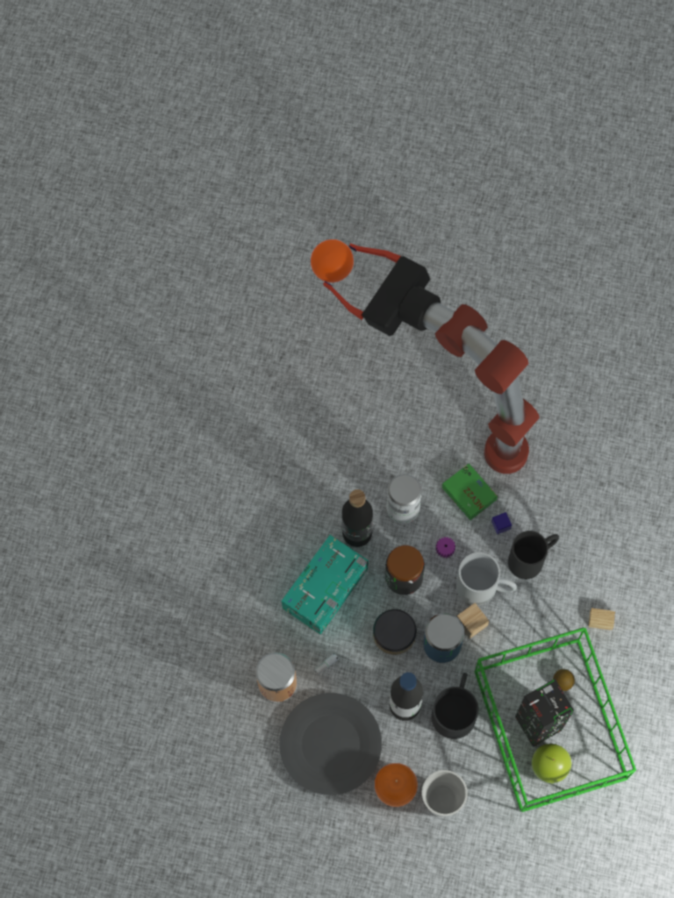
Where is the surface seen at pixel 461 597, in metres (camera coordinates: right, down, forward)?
(0.244, 0.292, 3.374)

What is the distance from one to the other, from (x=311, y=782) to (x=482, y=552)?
0.54 m

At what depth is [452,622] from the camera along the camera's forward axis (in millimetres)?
3250

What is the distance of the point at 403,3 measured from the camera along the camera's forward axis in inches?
151.19

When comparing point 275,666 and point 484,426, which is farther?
point 484,426

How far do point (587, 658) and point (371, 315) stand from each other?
78.8cm

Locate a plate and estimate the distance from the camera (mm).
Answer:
[330, 744], 3281 mm

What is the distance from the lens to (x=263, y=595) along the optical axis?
3385 millimetres

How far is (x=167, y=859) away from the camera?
3.22 m

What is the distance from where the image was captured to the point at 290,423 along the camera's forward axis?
3507 mm

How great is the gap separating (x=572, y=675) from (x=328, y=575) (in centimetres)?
50.5

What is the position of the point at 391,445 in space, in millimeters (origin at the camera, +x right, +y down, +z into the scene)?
(111, -8, 3488)

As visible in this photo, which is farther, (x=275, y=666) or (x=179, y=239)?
(x=179, y=239)

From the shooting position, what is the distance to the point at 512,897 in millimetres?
3186

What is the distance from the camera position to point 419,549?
3.41 m

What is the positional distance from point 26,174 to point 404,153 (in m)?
0.81

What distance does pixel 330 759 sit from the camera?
3271 millimetres

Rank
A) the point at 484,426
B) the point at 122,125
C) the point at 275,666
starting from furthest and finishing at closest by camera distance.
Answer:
the point at 122,125 → the point at 484,426 → the point at 275,666
